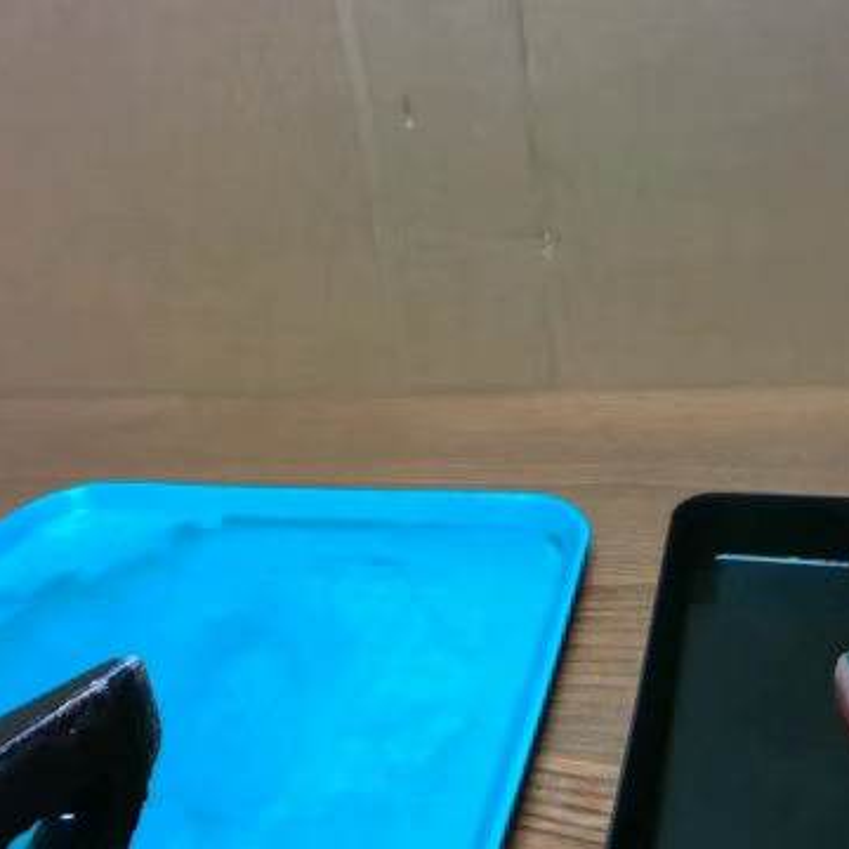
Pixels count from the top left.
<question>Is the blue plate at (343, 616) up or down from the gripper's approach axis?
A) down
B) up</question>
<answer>A)</answer>
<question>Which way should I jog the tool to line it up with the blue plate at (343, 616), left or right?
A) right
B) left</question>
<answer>B)</answer>
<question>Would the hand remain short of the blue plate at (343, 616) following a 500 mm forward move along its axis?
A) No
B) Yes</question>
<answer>A)</answer>
